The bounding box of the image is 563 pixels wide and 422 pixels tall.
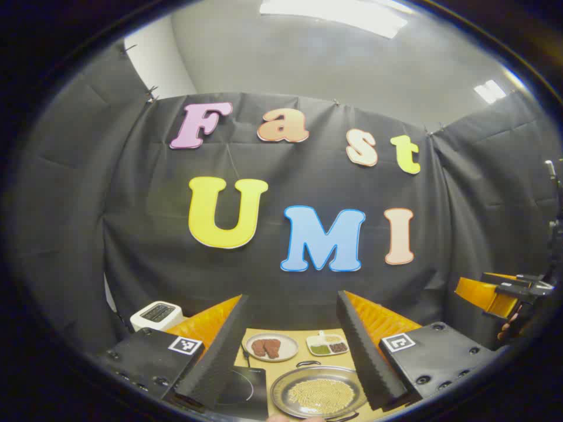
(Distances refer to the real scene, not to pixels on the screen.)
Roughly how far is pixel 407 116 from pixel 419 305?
2633 mm

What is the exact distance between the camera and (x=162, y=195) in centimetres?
77.5

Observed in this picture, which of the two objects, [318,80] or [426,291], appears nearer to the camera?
[426,291]

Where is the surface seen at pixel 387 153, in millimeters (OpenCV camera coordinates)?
(620, -386, 927)

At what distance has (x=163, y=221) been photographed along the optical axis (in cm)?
75.7

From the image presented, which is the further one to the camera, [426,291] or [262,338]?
[426,291]

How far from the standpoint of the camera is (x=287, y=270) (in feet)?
2.529

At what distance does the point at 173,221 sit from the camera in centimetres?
76.3

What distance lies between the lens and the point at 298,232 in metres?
0.791

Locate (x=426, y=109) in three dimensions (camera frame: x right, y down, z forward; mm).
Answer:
(1983, -1635, 1630)

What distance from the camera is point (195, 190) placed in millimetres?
794

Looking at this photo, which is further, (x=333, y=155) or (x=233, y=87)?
(x=233, y=87)

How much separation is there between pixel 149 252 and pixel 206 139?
704mm

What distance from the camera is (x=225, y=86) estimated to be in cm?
208.2

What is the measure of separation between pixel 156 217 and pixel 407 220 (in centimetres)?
125.0

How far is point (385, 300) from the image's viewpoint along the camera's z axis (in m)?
0.760

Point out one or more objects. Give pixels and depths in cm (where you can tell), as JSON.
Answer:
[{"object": "induction cooktop", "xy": [243, 387]}, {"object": "plate", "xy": [271, 347], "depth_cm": 56.5}]

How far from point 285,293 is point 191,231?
52.4cm
